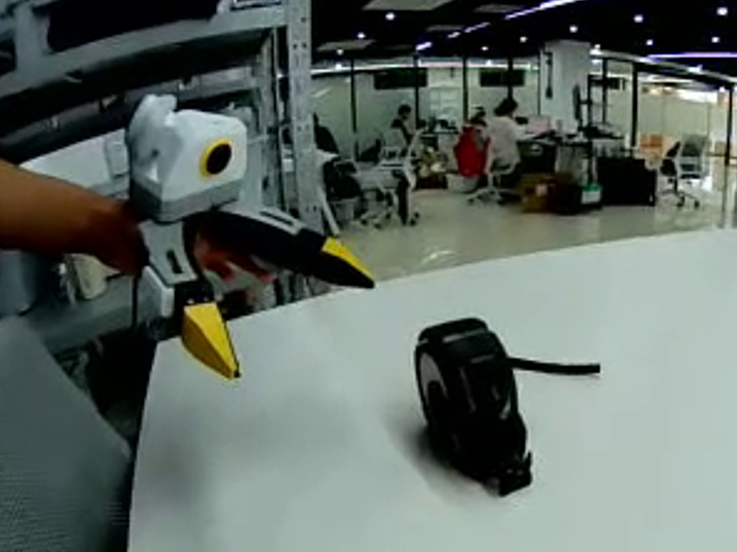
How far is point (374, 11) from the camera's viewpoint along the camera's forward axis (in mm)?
5701

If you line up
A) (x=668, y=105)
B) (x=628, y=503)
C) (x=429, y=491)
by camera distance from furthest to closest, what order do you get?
(x=668, y=105) → (x=429, y=491) → (x=628, y=503)

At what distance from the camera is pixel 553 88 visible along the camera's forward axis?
5.697m

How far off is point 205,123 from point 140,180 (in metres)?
0.055

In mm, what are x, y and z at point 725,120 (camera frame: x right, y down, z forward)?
(3830, -2019, 4873)

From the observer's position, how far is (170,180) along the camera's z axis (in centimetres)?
32.4

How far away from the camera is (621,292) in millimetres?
584

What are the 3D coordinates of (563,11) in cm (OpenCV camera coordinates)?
(202.0, -329.0, 549.1)

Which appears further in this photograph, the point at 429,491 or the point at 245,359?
the point at 245,359

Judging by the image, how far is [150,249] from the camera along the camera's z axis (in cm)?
32.9

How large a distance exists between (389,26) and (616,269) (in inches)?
240.55

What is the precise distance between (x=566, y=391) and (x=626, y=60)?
6238 mm

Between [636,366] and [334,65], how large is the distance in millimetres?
6307

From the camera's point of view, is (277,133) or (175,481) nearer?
(175,481)

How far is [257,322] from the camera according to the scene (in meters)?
0.641

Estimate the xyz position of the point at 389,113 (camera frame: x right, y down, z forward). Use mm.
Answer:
(159, -1971, 6225)

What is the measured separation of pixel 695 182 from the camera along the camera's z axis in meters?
4.879

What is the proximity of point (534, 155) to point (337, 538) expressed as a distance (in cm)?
537.0

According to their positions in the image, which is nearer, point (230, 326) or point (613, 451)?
point (613, 451)

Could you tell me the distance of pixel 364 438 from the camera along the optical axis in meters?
0.367

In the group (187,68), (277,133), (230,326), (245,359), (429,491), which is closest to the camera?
(429,491)

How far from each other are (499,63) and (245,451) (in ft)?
21.309

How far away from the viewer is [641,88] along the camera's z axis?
5.348 m
